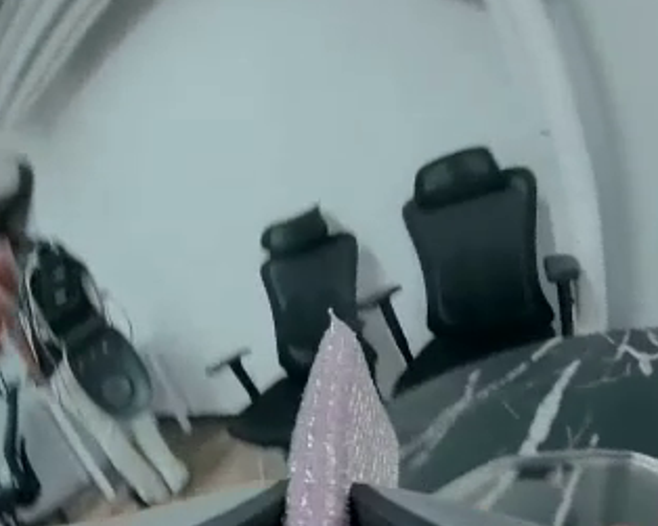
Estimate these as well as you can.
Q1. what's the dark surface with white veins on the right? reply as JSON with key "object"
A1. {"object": "marble-patterned table"}

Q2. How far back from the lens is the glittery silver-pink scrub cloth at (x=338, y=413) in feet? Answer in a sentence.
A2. The glittery silver-pink scrub cloth at (x=338, y=413) lies at roughly 0.3ft from the camera.

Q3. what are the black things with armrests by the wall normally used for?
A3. sitting at a desk

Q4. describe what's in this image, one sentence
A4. A gripper holds a shiny pale pink cloth-like item beside a dark marble-patterned table, with two black office chairs against a white wall and some equipment on the left.

